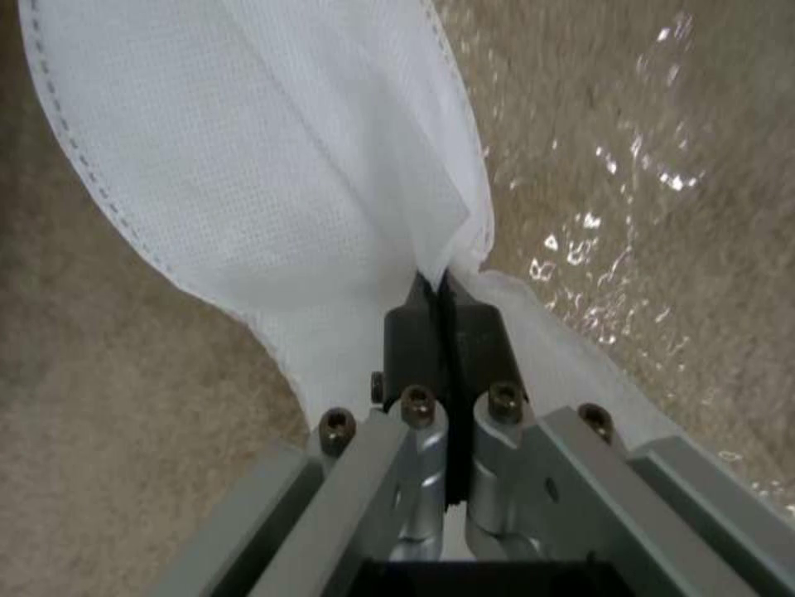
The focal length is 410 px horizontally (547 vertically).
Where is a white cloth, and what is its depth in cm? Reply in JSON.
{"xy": [280, 150], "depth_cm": 14.7}
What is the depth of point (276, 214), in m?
0.149
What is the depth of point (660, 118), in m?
0.151
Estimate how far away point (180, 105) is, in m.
0.142
